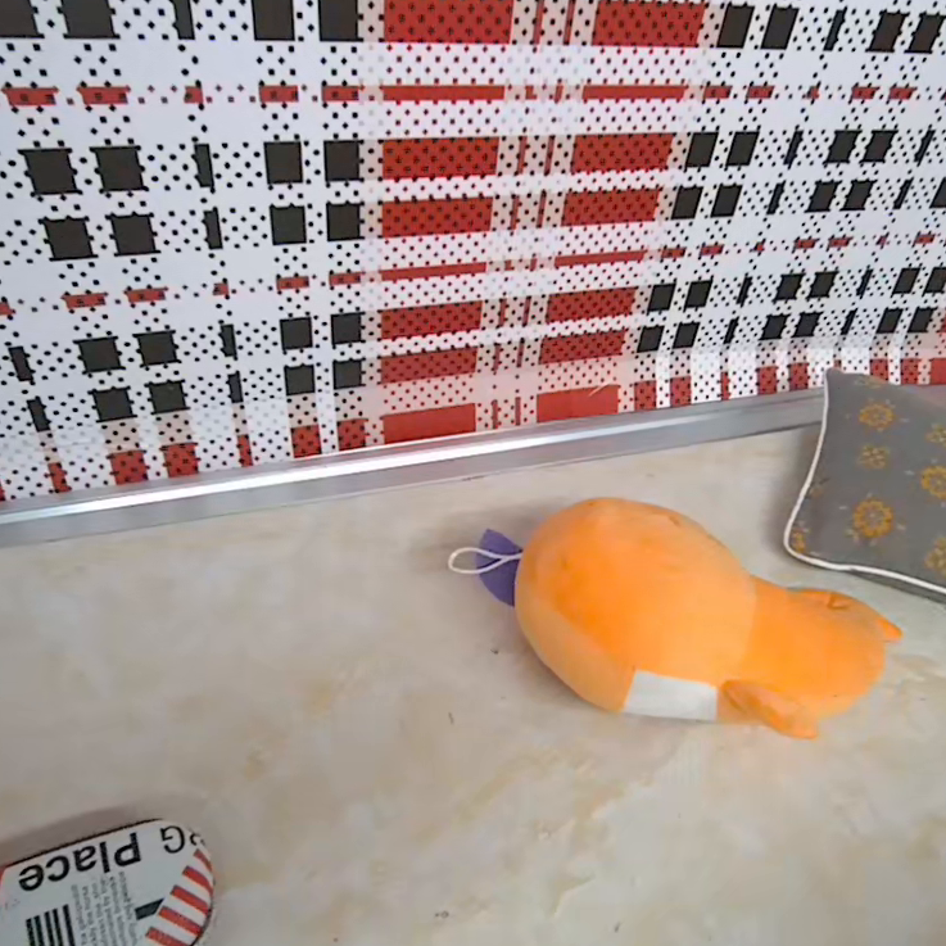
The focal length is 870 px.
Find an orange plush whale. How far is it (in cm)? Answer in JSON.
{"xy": [646, 614], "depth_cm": 39.9}
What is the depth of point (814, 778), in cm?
45.0
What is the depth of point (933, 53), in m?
0.557
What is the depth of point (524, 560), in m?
0.430
